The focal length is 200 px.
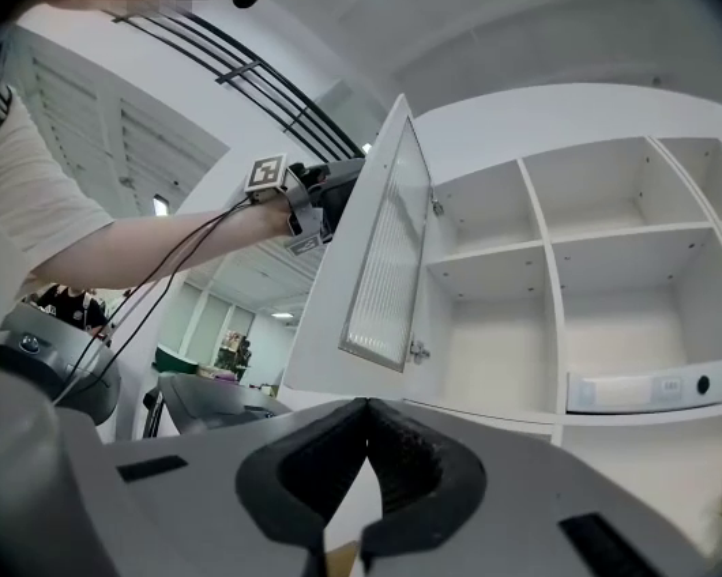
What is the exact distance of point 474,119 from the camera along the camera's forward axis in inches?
42.88

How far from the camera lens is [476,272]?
1.498 feet

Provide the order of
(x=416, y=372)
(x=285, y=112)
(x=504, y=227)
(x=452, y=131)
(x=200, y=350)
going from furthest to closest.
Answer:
(x=200, y=350) → (x=285, y=112) → (x=452, y=131) → (x=504, y=227) → (x=416, y=372)

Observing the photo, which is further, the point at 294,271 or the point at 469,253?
the point at 294,271

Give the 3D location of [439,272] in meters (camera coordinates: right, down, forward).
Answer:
(0.199, -0.041, 0.502)

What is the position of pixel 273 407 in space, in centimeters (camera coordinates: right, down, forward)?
(-32.5, 43.0, 65.9)

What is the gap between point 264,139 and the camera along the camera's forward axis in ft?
4.201

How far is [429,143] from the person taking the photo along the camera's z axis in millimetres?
1251

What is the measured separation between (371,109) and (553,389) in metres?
3.578

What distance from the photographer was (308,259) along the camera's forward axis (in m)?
2.726

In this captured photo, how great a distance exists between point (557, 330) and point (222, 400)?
0.877 m

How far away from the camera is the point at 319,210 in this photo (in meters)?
0.284

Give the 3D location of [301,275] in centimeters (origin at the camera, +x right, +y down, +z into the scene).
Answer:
(-95.3, -21.0, 326.2)

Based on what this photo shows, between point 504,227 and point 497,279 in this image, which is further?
point 504,227

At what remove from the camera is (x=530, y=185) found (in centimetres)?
36.7

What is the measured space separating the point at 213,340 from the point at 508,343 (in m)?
6.648

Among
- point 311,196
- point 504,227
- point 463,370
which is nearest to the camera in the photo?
point 311,196

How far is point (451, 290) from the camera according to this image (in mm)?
562

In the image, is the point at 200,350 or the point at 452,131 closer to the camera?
the point at 452,131

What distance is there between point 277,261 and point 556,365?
126.85 inches

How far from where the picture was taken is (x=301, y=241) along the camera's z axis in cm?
28.3

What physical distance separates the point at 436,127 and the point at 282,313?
4882 mm

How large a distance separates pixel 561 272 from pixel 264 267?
141.55 inches
